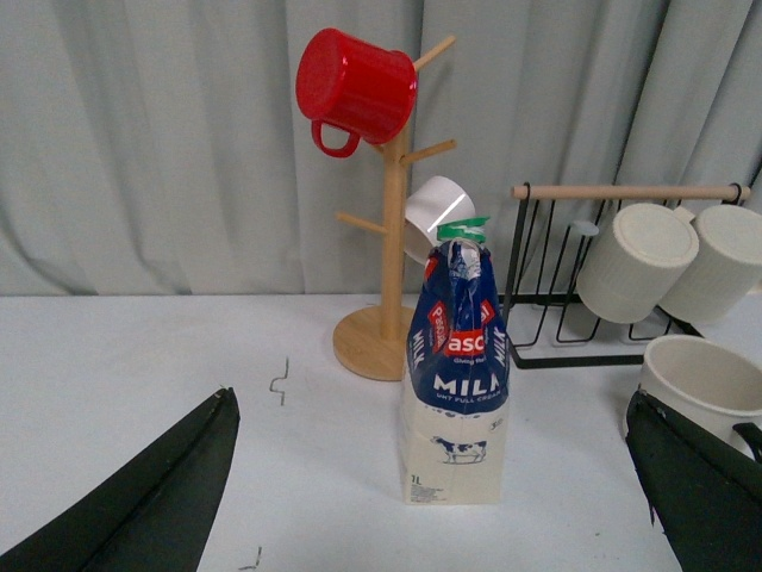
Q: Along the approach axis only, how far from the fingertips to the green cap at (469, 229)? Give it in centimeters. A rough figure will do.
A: Looks like 20 cm.
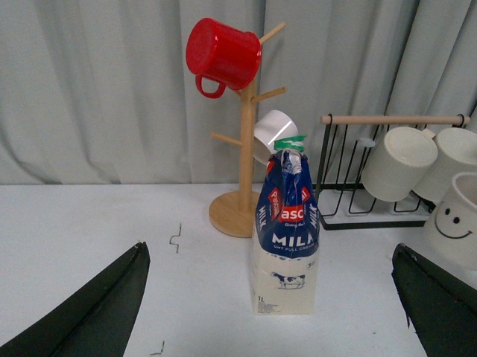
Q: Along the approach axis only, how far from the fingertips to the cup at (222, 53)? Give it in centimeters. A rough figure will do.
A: Looks like 29 cm.
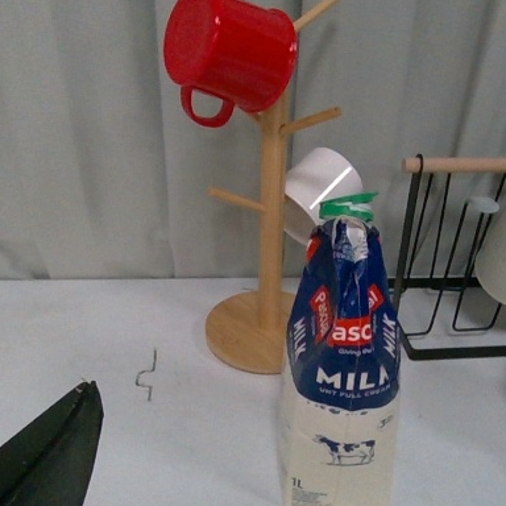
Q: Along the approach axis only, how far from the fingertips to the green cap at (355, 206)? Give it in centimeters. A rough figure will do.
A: Looks like 20 cm.
